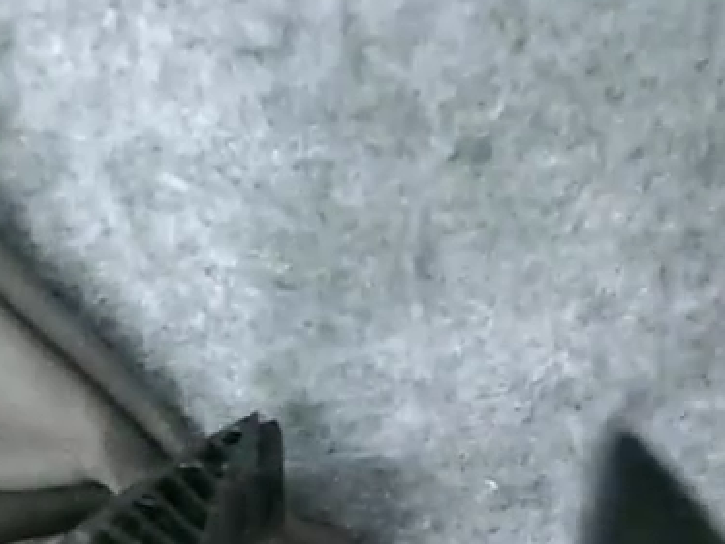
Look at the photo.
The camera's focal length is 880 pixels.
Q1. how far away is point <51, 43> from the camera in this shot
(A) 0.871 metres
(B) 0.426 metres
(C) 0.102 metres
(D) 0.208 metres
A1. (C)

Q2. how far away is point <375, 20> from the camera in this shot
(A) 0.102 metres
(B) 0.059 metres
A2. (A)

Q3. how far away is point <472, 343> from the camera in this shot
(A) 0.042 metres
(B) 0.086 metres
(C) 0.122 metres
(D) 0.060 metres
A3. (C)

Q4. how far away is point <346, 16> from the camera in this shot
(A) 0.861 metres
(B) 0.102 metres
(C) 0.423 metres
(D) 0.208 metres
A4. (B)

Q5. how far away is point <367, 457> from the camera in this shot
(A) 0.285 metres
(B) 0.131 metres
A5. (B)

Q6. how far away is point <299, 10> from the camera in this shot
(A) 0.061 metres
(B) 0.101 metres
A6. (B)

